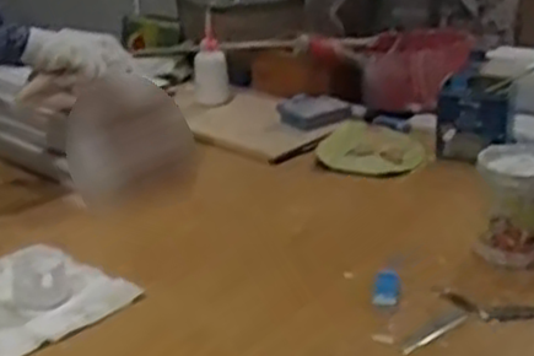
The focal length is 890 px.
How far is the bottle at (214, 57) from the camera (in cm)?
158.6
